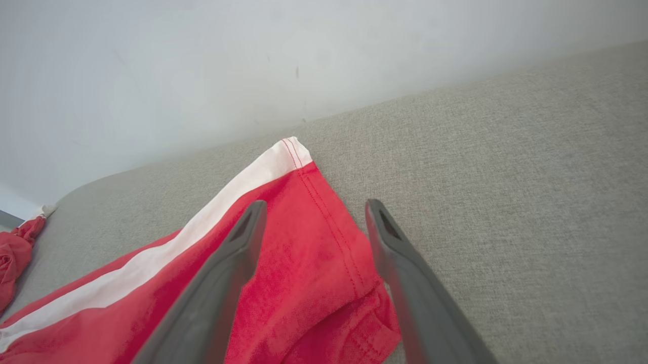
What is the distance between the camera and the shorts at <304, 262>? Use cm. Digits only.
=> 16.9
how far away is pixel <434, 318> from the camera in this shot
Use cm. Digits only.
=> 6.2
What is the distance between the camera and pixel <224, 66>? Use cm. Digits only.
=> 38.6
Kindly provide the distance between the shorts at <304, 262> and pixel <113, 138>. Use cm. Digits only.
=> 61.2
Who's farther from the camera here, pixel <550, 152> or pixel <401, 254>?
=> pixel <550, 152>
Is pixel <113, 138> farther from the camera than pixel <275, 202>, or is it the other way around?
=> pixel <113, 138>
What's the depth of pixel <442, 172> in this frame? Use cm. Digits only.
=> 18.2
